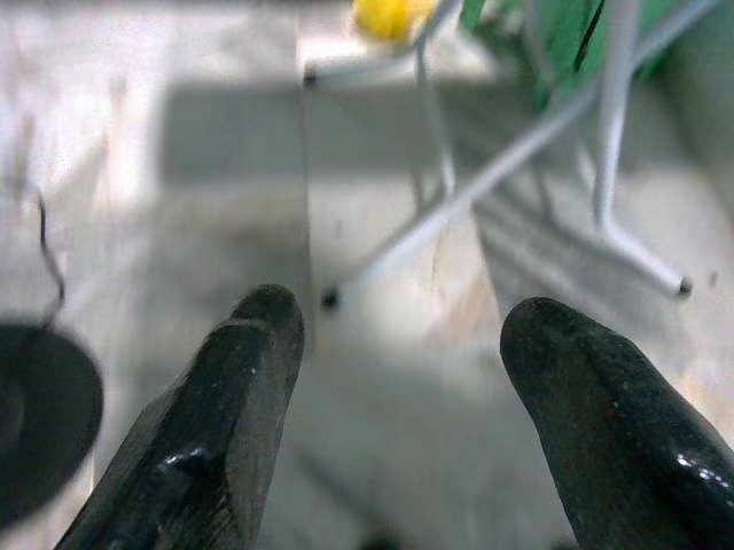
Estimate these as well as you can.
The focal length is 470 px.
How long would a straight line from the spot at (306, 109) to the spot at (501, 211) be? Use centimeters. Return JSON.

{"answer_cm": 42.4}

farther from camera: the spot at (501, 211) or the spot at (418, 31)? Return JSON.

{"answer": "spot at (418, 31)"}

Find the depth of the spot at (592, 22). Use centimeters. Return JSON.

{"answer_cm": 87.7}

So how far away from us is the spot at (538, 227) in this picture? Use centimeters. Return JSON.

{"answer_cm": 83.8}

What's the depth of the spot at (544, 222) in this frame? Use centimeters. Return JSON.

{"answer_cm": 84.3}

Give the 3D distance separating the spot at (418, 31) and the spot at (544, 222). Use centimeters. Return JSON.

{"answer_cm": 52.0}

